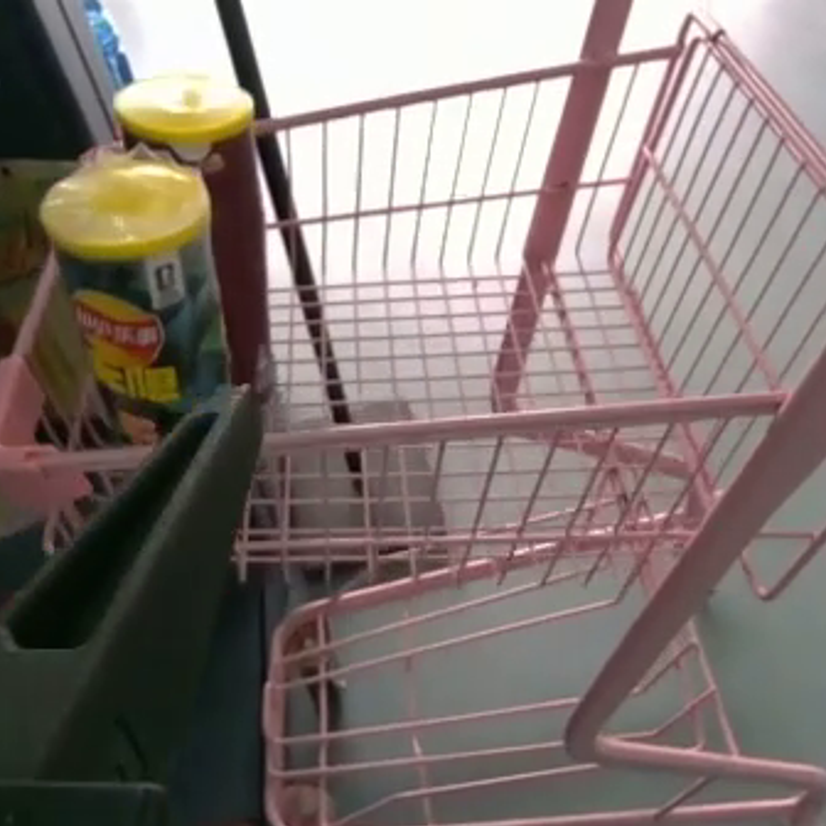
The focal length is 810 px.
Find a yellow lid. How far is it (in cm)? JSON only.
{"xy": [126, 210], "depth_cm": 34.2}
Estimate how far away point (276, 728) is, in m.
0.910
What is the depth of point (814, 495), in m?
1.271
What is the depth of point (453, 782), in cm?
96.0
